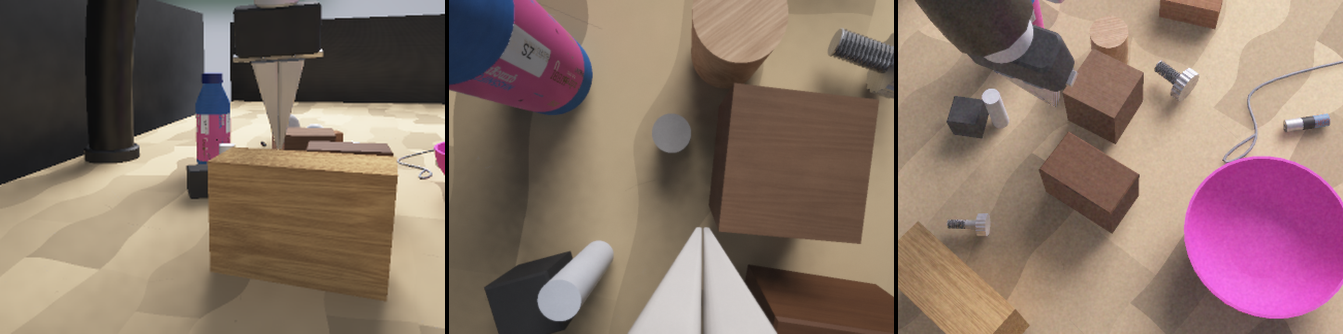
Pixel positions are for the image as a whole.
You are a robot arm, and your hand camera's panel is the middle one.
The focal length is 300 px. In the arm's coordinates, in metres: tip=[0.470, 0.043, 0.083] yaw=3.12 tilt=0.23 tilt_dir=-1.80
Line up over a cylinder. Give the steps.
Cylinder: pixel (672, 132)
Where the gripper would land: (698, 215)
Error right in the image ≈ -0.016 m
Error up in the image ≈ 0.051 m
Image right, in the arm's axes = (cos(yaw), sin(yaw)) = (cos(3.12), sin(3.12)) = (-1.000, 0.022)
Image up, in the arm's axes = (-sin(yaw), cos(yaw)) = (-0.022, -1.000)
Move = error right · image right + error up · image up = -0.016 · (-1.000, 0.022) + 0.051 · (-0.022, -1.000) = (0.015, -0.051) m
Target = tip + move = (0.470, 0.043) + (0.015, -0.051) = (0.485, -0.008) m
Length of the move = √(0.015² + (-0.051)²) = 0.053 m
Lined up to begin with (within 0.02 m)? 0.053 ≥ 0.02, so no
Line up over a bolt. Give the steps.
Bolt: pixel (887, 60)
Where the gripper would land: (698, 215)
Error right in the image ≈ 0.104 m
Error up in the image ≈ 0.092 m
Image right, in the arm's axes = (cos(yaw), sin(yaw)) = (cos(3.12), sin(3.12)) = (-1.000, 0.022)
Image up, in the arm's axes = (-sin(yaw), cos(yaw)) = (-0.022, -1.000)
Move = error right · image right + error up · image up = 0.104 · (-1.000, 0.022) + 0.092 · (-0.022, -1.000) = (-0.106, -0.090) m
Target = tip + move = (0.470, 0.043) + (-0.106, -0.090) = (0.364, -0.047) m
Length of the move = √((-0.106)² + (-0.090)²) = 0.139 m
Lined up to begin with (within 0.02 m)? 0.139 ≥ 0.02, so no
